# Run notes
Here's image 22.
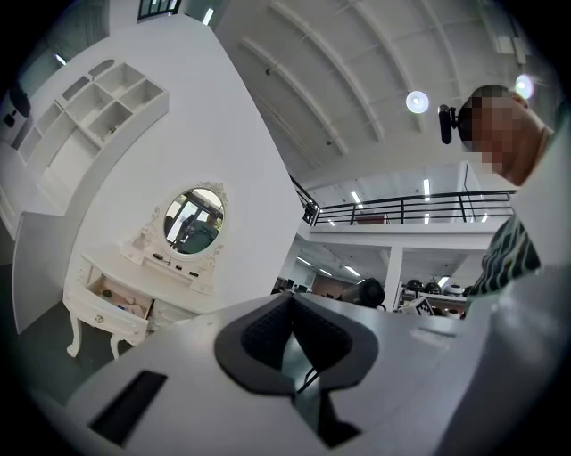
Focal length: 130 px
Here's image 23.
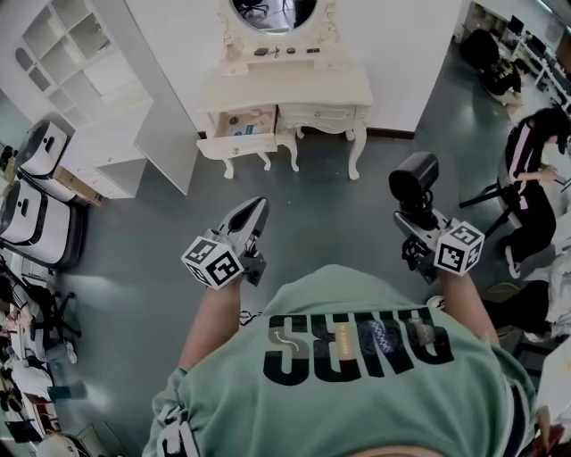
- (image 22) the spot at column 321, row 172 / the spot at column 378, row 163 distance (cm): 234
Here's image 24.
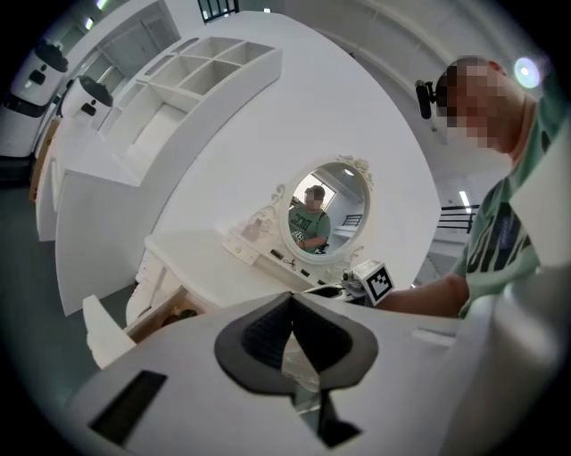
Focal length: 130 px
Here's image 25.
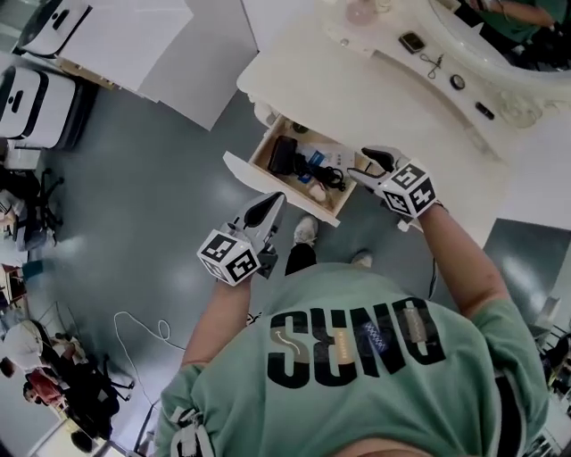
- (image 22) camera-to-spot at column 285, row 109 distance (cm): 421
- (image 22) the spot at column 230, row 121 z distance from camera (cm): 114
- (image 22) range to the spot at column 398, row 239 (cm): 219
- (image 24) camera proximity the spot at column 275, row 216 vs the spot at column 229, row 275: spot at column 229, row 275
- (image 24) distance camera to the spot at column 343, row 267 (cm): 76
